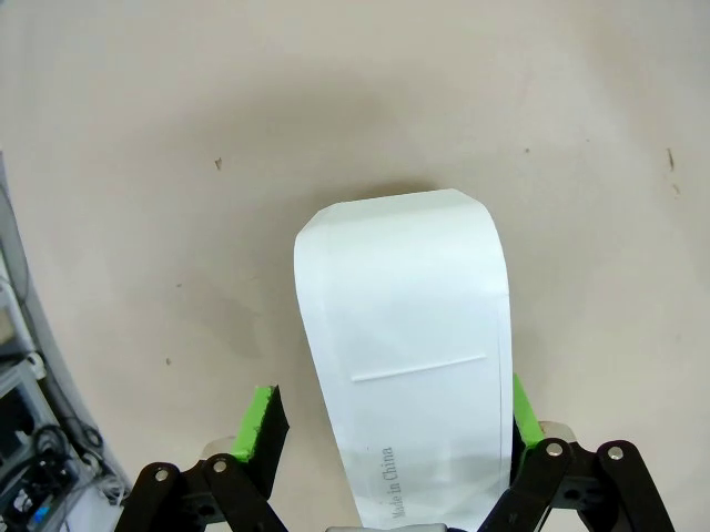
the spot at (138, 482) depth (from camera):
3.3 inches.
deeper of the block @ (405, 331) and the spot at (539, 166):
The spot at (539, 166).
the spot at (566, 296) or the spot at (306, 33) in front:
The spot at (306, 33).
